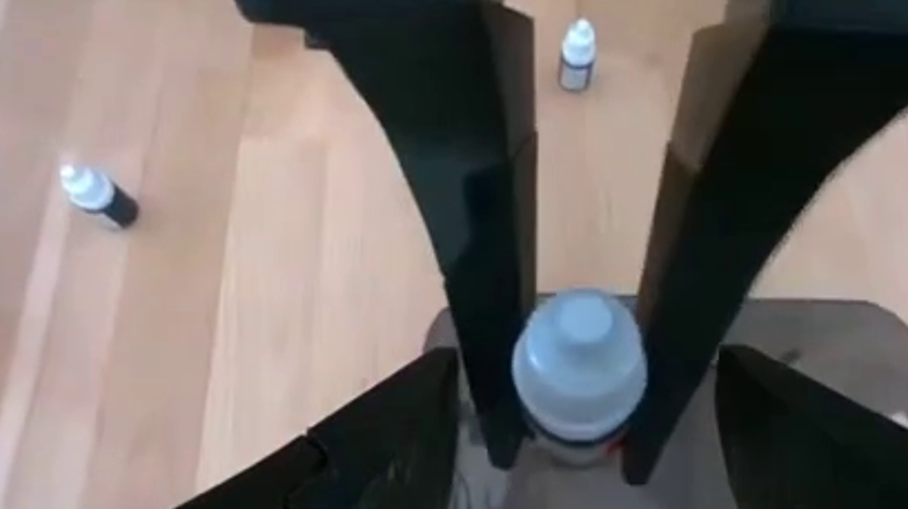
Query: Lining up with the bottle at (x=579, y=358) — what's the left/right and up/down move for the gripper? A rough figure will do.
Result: 0 cm left, 1 cm up
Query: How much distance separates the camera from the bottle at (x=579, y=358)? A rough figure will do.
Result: about 9 cm
